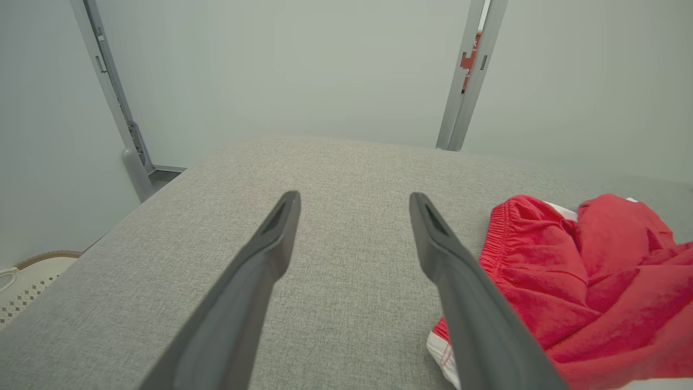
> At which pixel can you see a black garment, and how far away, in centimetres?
I can't answer that: there isn't a black garment in the photo.
> If I'm looking through this camera, how far away is pixel 210,68? Tell me briefly.
Approximately 73.3 cm.
> How far is pixel 572,221 from where the picture was taken? Tell me briefly.
Depth: 25.1 cm.
> Where in the image do you see the garment, and how far from the camera (in centimetres)?
584,271, 19.3 cm
